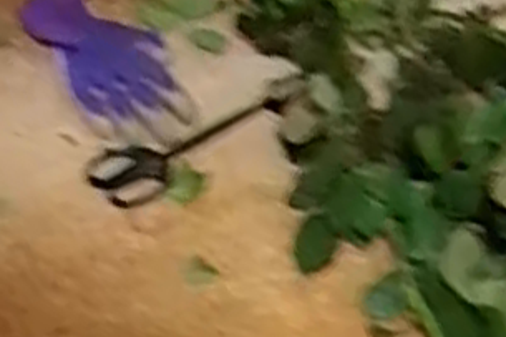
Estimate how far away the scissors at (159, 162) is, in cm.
87.2
